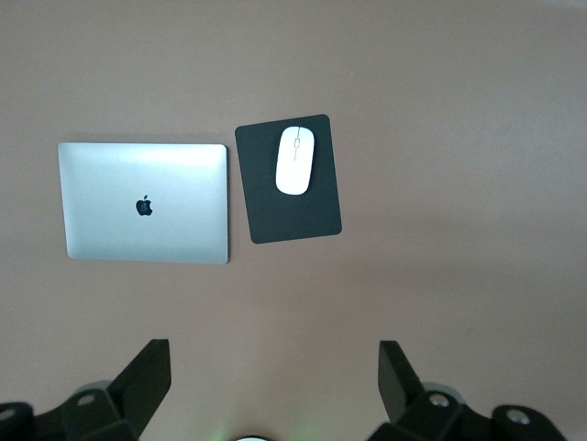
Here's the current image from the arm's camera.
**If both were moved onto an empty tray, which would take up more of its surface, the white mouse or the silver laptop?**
the silver laptop

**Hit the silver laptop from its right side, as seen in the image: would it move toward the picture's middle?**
no

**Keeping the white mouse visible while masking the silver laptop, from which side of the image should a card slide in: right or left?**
left

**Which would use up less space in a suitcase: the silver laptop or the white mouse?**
the white mouse

